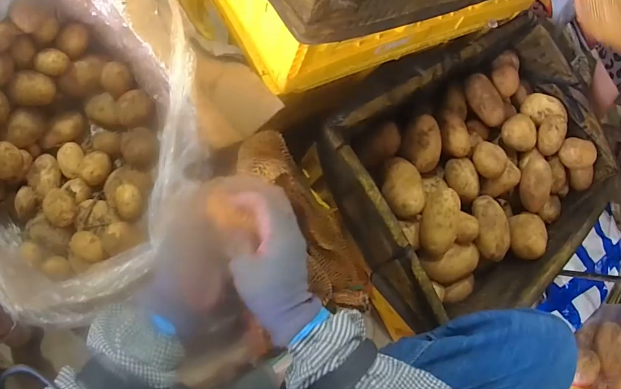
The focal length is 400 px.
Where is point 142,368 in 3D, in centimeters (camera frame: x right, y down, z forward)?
(-13.4, 14.5, 28.8)

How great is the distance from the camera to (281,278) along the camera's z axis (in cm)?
34.7

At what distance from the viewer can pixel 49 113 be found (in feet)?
1.93

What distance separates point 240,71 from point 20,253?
45.6 cm

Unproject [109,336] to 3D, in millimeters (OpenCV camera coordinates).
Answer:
(-161, 118, 285)

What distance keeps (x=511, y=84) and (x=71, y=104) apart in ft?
2.84

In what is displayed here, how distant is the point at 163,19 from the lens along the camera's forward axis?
484mm

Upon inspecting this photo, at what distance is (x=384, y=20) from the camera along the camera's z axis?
1.366 ft

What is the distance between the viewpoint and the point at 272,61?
496mm

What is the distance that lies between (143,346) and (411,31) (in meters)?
0.54

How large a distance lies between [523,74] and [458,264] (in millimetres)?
490

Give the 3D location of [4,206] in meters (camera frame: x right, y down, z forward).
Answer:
(-0.525, 0.015, 0.548)

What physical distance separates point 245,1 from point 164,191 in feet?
0.94

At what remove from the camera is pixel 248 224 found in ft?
1.13

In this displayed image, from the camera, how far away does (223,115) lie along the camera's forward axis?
0.51 m

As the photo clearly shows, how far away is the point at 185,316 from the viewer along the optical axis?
0.33 metres

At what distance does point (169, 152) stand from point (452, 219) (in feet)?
1.44

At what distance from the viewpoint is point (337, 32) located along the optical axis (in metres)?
0.40
